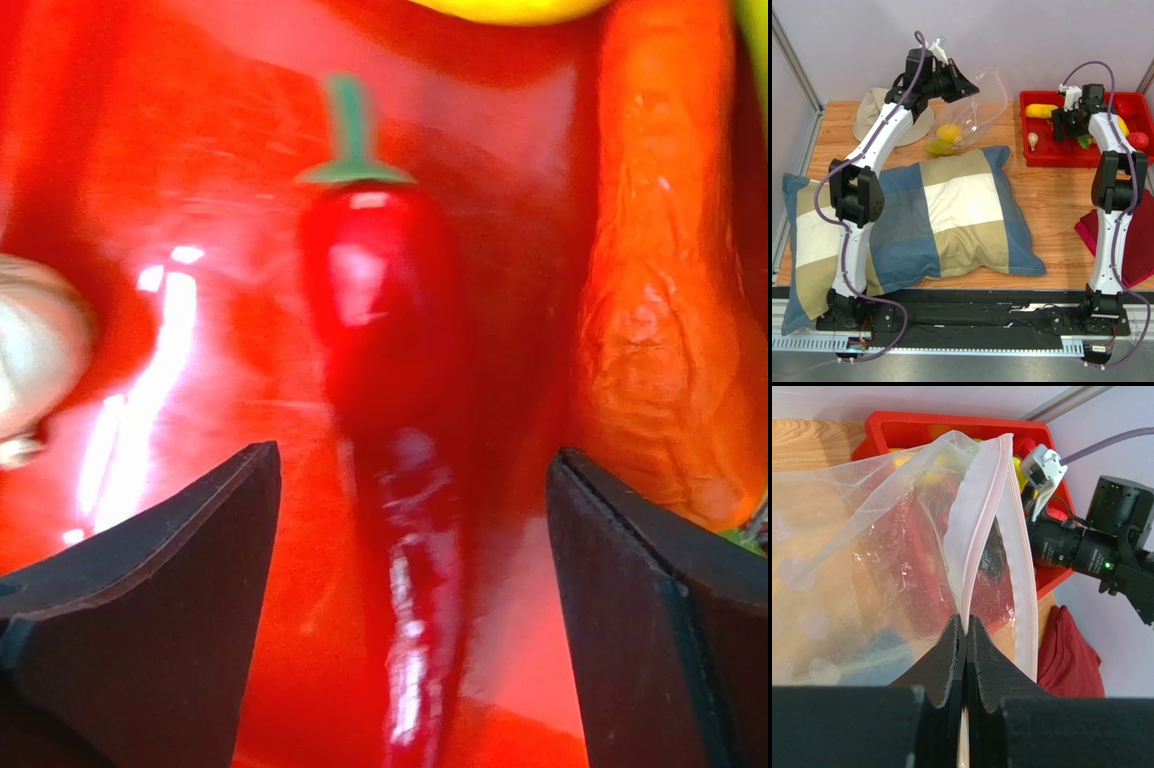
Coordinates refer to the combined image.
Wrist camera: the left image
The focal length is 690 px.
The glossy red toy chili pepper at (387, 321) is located 3.1 cm from the end effector's fingertips.
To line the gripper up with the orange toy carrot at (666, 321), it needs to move 4.9 cm right.
